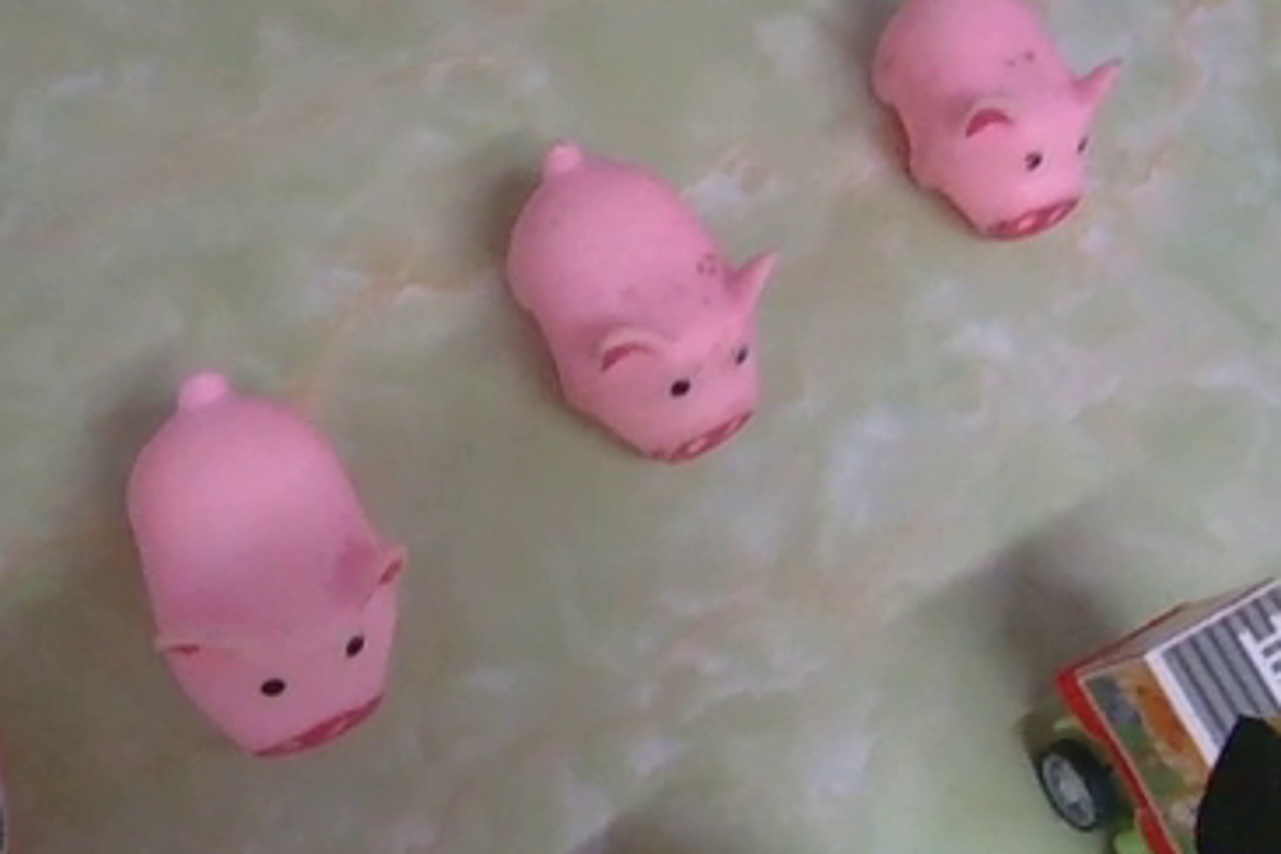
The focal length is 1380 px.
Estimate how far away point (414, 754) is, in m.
0.190
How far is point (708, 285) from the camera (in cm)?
20.4
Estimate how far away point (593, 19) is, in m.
0.254
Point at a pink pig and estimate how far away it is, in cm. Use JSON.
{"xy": [995, 113], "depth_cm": 22.8}
